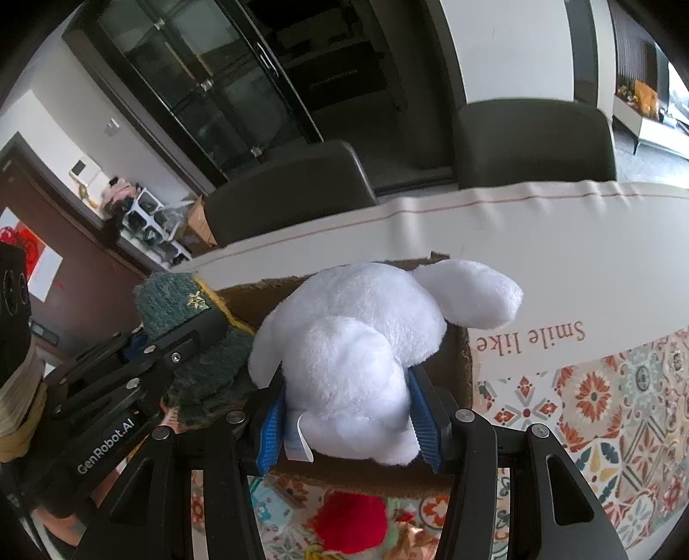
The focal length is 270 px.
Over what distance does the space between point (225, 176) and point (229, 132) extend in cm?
32.6

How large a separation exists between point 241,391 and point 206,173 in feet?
5.441

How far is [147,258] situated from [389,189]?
176.2 centimetres

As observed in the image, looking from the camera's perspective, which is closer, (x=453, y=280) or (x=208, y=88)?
(x=453, y=280)

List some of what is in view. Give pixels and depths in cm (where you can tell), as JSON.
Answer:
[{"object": "white plush toy", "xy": [362, 345], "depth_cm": 8.2}, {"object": "patterned mat", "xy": [603, 422]}]

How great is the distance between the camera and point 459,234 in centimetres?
34.7

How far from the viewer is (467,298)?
9.8 cm

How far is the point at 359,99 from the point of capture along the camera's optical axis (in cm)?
241.0

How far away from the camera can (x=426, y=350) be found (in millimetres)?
98

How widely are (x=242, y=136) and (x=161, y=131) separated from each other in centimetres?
51.2

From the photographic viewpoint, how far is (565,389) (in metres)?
0.204

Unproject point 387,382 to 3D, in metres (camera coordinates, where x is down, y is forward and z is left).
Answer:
(0.028, 0.083, -0.013)

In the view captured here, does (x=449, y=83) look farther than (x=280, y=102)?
No

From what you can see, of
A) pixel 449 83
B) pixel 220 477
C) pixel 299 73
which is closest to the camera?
pixel 220 477

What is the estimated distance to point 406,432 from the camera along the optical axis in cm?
9.2

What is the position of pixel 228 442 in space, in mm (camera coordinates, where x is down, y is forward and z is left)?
(42, 63, 35)

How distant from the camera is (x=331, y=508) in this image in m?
0.195

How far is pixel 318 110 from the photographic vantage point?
252.6 cm
